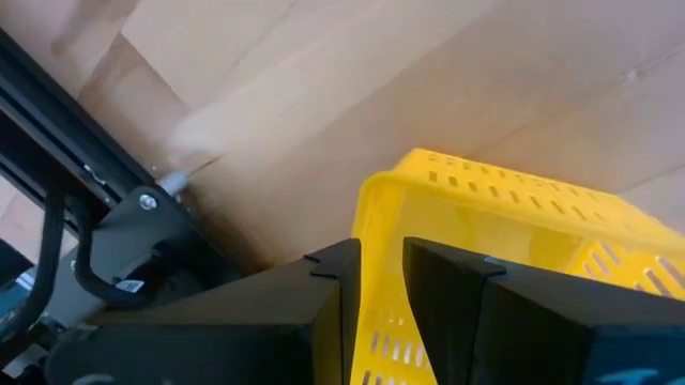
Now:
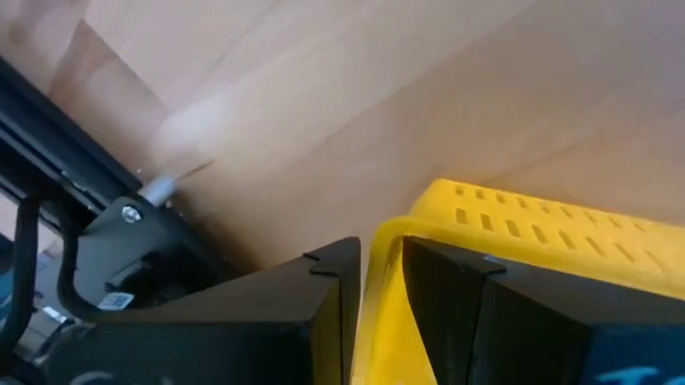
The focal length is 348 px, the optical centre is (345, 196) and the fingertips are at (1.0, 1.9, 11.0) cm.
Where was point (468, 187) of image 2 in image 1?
[439, 155]
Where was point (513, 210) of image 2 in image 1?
[476, 172]
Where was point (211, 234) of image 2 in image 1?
[216, 227]
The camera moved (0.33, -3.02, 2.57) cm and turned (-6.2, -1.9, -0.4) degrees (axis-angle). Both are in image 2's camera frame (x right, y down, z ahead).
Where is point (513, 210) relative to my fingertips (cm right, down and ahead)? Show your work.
Same point in image 1: (476, 172)
Lens distortion: small
Corrected for the turn = (476, 172) rotated by (6.2, 1.9, 0.4) degrees = (492, 134)
Disparity in y = 134 - 210 = -76 px
Pixels from centre = 134 - 196 = -62 px
Depth = (focal length * move down - pixels from centre * move ahead) / disparity = (348 * (-3.02) - (-62) * 2.57) / (-76) = (-1050.96 - (-159.34)) / (-76) = -891.62 / (-76) = 11.7 cm
Right of the camera = (x - centre x) * depth / focal length = (513 - 345) * 11.7 / 348 = 5.6 cm
Down from the camera = (y - centre y) * depth / focal length = (210 - 196) * 11.7 / 348 = 0.5 cm
From the fingertips = (right, down, depth) - fingertips = (5.6, 0.5, 11.7) - (1.0, 1.9, 11.0) = (4.6, -1.4, 0.7) cm
Between the fingers? maybe
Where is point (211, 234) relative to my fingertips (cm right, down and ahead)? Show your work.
Same point in image 1: (216, 227)
Lens distortion: small
Corrected for the turn = (216, 227) rotated by (6.2, 1.9, 0.4) degrees = (229, 188)
Disparity in y = 188 - 234 = -46 px
Pixels from centre = 188 - 196 = -8 px
Depth = (focal length * move down - pixels from centre * move ahead) / disparity = (348 * (-3.02) - (-8) * 2.57) / (-46) = (-1050.96 - (-20.56)) / (-46) = -1030.4 / (-46) = 22.4 cm
Right of the camera = (x - centre x) * depth / focal length = (211 - 345) * 22.4 / 348 = -8.6 cm
Down from the camera = (y - centre y) * depth / focal length = (234 - 196) * 22.4 / 348 = 2.4 cm
From the fingertips = (right, down, depth) - fingertips = (-8.6, 2.4, 22.4) - (1.0, 1.9, 11.0) = (-9.6, 0.5, 11.4) cm
Between the fingers? no
